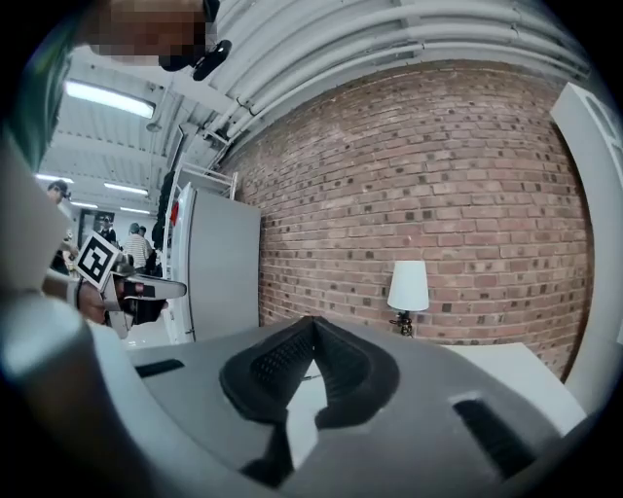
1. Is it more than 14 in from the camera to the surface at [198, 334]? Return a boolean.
true
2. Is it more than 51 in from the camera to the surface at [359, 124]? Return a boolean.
false
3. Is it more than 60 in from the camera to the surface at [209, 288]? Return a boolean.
false
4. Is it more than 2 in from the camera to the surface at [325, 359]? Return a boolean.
true
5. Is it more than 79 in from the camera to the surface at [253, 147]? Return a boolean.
false
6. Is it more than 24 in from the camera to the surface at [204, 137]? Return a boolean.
true
